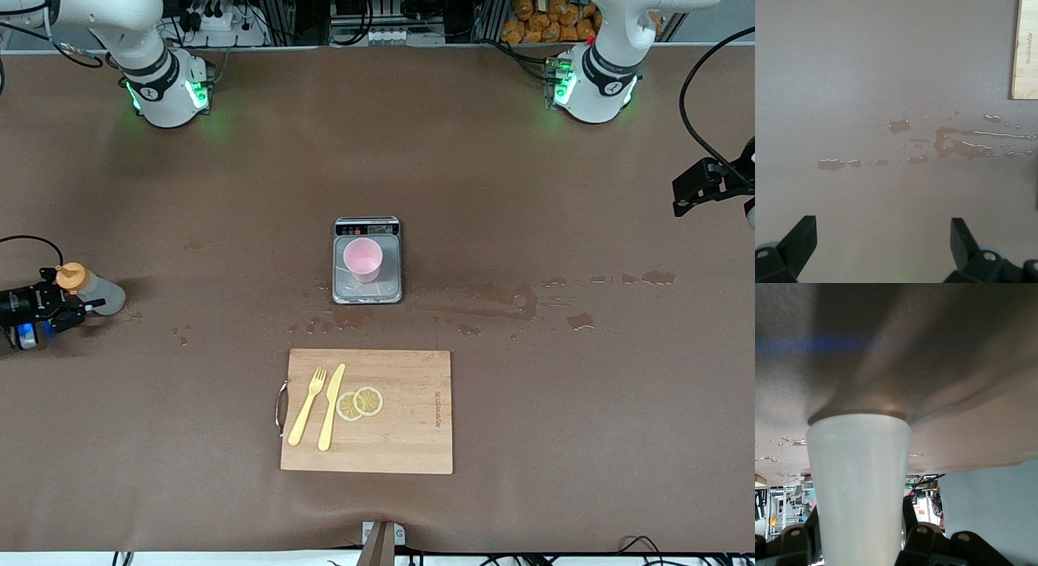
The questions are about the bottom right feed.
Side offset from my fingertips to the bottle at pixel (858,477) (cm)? 0.1 centimeters left, roughly.
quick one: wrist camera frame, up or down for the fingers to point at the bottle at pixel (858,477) Looks like up.
